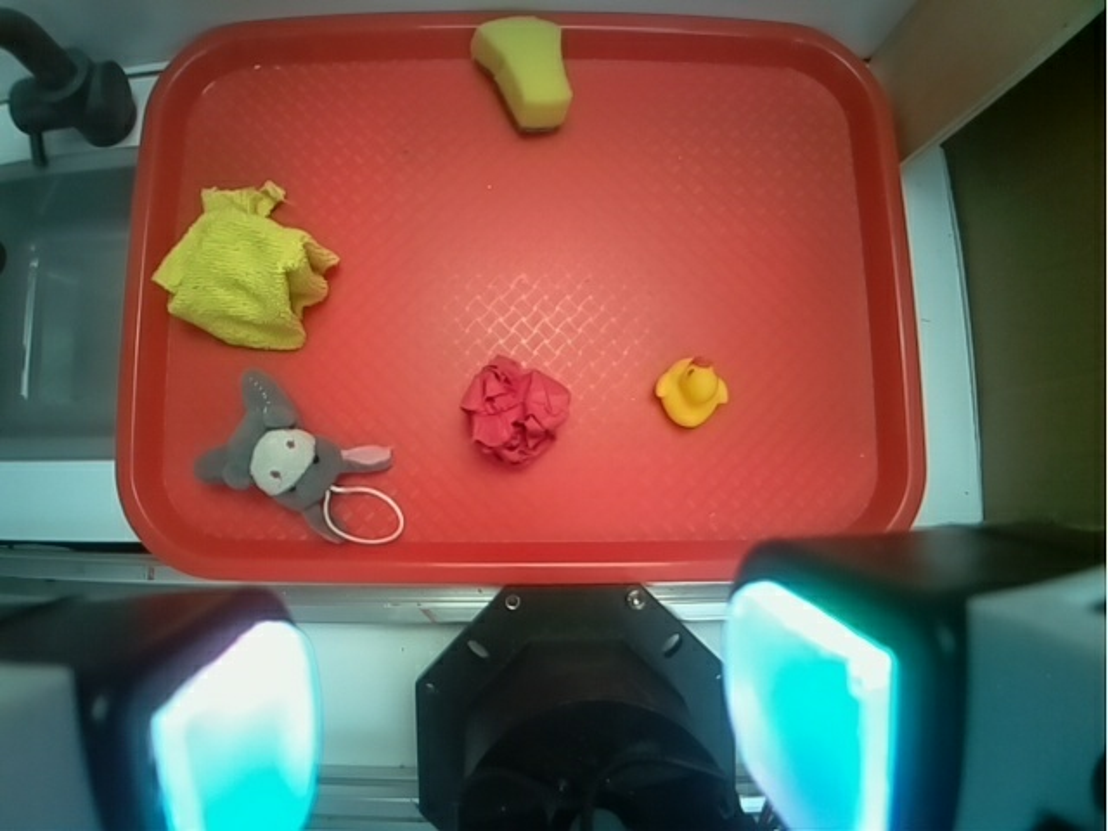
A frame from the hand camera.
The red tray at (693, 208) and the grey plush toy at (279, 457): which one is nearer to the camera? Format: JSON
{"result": "grey plush toy"}
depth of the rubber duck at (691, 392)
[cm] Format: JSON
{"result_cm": 29}
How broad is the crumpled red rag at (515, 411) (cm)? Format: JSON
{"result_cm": 5}
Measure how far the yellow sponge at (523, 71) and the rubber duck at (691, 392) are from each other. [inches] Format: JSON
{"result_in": 7}
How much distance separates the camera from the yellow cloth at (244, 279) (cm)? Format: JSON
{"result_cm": 26}
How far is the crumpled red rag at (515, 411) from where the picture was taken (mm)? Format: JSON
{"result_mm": 258}
